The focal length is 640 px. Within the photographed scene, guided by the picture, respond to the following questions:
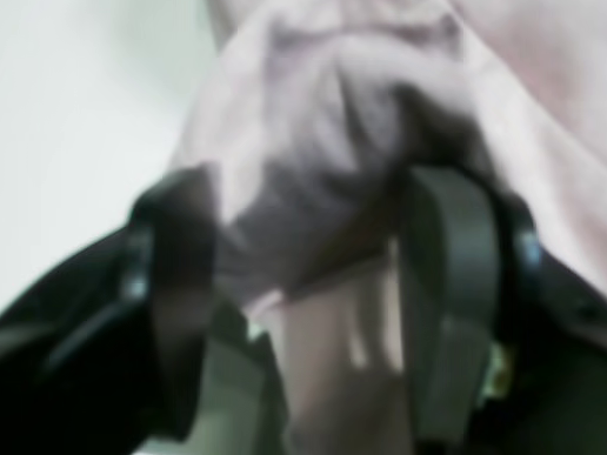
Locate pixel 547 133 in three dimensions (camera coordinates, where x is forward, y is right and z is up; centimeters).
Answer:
(10.6, 4.1, 1.6)

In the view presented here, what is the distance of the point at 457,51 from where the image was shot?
0.108m

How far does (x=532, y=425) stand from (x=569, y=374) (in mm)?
12

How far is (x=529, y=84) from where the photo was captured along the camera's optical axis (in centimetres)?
11.0

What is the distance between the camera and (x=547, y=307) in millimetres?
82

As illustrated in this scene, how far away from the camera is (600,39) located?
10.9 centimetres

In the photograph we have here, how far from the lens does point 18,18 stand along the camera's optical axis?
0.179 meters

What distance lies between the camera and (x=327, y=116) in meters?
0.109

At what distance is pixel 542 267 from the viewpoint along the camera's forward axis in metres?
0.087

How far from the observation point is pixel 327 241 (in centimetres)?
11.9

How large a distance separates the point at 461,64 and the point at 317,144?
0.090 ft

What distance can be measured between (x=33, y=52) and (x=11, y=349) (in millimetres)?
126

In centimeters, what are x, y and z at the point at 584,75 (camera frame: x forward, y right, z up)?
(10.9, 4.8, 2.6)

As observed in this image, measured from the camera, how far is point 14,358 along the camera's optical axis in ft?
0.234

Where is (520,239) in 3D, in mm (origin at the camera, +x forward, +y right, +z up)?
(85, 29, -2)
